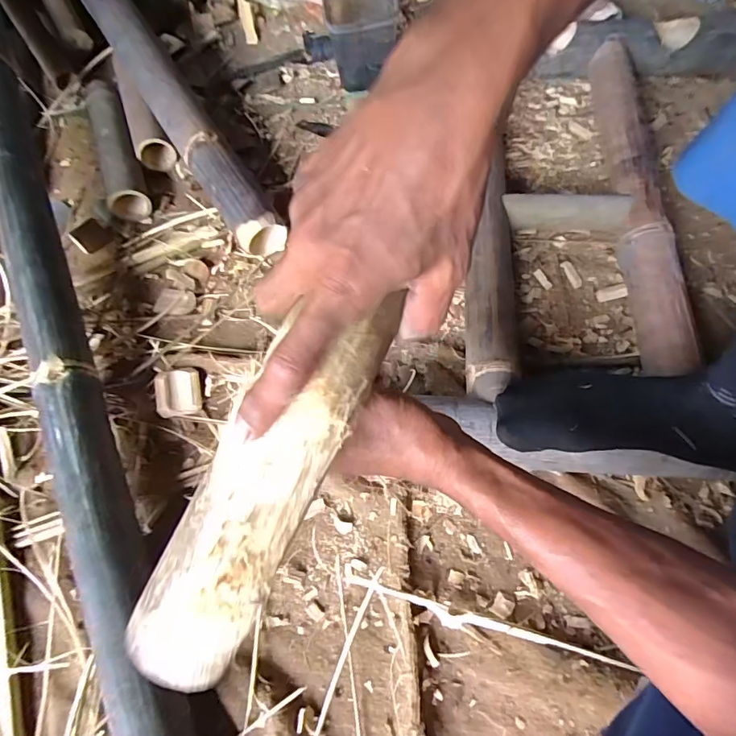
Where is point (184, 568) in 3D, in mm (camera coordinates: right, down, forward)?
(-94, 103, 242)

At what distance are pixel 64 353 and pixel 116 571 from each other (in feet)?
0.780

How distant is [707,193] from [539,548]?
22.6cm

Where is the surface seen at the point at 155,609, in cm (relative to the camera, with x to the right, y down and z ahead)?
(-11.2, 12.7, 24.7)

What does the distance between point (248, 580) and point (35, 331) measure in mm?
421

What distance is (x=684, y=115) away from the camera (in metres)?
0.728

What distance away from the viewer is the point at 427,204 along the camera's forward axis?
201 mm

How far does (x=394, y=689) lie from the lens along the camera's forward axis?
1.464 ft

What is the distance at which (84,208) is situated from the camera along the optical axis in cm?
70.4

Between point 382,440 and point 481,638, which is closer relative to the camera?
point 382,440

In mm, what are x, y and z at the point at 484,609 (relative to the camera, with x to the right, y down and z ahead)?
(116, 240, 467)

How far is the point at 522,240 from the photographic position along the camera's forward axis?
646 mm

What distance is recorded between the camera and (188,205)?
0.708 metres

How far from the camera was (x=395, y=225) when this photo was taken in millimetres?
204

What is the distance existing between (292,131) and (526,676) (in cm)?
78.7

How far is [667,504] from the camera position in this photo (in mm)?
493

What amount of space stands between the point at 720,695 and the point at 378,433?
0.721 feet

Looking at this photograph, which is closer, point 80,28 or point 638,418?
point 638,418

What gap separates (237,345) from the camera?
0.600 meters

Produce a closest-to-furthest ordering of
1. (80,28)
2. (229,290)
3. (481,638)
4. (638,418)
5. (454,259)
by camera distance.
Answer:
(454,259)
(638,418)
(481,638)
(229,290)
(80,28)

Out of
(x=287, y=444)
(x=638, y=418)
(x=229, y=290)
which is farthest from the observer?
(x=229, y=290)

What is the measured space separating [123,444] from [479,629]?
43.5 cm

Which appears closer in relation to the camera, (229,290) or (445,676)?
(445,676)
